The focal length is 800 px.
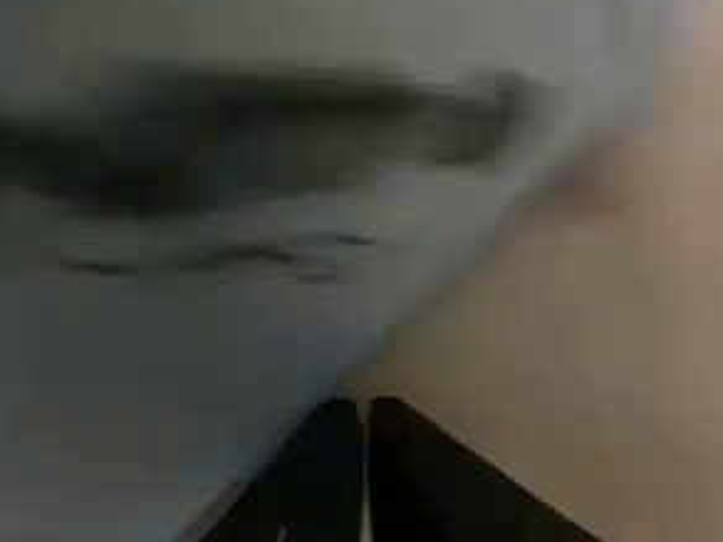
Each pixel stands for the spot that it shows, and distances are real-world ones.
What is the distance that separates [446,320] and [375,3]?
0.149ft

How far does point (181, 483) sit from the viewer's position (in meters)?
0.106

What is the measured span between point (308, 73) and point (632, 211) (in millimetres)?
51

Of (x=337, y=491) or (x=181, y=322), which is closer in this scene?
(x=337, y=491)

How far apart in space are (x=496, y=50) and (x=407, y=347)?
0.043 meters

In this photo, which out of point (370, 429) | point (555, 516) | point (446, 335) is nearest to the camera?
point (555, 516)

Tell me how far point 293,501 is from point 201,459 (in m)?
0.037

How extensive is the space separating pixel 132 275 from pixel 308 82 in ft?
0.116

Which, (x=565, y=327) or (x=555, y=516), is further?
(x=565, y=327)

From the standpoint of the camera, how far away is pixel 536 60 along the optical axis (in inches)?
4.51

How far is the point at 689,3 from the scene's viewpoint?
12.1 cm

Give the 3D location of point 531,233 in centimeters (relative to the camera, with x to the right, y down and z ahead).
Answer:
(2.4, -0.5, 11.9)

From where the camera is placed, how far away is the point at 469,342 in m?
0.117

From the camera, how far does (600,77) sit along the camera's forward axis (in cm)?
11.7

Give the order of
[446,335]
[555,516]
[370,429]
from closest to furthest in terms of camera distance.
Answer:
1. [555,516]
2. [370,429]
3. [446,335]

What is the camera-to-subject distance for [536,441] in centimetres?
11.6

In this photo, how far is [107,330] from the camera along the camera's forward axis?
10.5 cm

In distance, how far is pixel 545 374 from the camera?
11.8 cm

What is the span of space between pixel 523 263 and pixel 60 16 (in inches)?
2.91

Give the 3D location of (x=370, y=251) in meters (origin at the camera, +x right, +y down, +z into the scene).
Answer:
(0.001, -0.003, 0.110)

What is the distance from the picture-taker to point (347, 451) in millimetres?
86

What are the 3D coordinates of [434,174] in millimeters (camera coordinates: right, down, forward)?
(10, -13, 111)
